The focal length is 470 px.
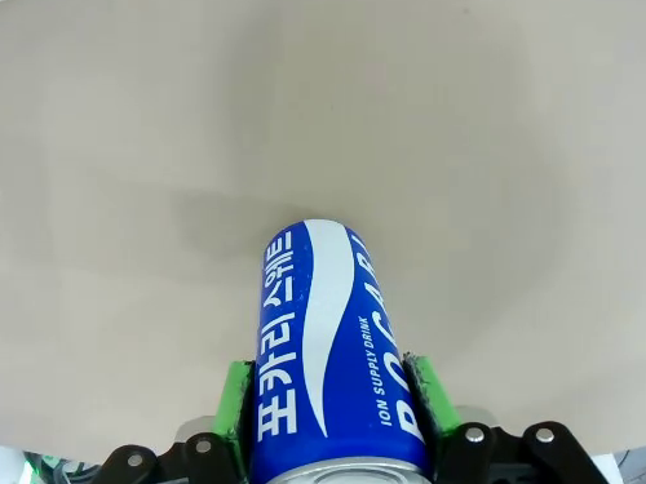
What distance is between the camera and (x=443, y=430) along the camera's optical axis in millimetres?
106

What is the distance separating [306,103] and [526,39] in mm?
104

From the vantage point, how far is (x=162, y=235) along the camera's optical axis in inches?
8.52

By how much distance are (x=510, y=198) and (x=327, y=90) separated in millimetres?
108

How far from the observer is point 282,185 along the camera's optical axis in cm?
20.9

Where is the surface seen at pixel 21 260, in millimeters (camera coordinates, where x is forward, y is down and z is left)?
(216, 8, 165)

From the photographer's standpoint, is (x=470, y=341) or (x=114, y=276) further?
(x=470, y=341)

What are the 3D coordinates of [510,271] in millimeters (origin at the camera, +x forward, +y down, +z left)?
(246, 16, -106)

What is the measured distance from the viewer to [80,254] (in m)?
0.218

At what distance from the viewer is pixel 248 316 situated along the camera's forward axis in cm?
24.6

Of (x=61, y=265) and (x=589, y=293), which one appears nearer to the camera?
(x=61, y=265)

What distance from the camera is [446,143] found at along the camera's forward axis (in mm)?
205

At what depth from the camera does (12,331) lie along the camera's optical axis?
239 millimetres

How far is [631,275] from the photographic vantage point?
0.258m

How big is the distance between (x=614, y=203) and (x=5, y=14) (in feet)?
1.073

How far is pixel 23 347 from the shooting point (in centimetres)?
24.6

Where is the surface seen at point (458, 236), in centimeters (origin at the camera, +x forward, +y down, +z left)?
(23.1, -0.3, -6.9)

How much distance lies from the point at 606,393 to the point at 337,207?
290 millimetres

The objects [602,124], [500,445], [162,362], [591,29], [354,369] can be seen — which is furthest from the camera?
[162,362]

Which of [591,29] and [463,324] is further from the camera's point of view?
[463,324]

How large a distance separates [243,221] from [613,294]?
24.0 centimetres

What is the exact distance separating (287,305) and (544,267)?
0.563 ft

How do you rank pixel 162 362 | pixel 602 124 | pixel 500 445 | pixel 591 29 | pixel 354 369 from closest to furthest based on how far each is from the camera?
pixel 500 445, pixel 354 369, pixel 591 29, pixel 602 124, pixel 162 362
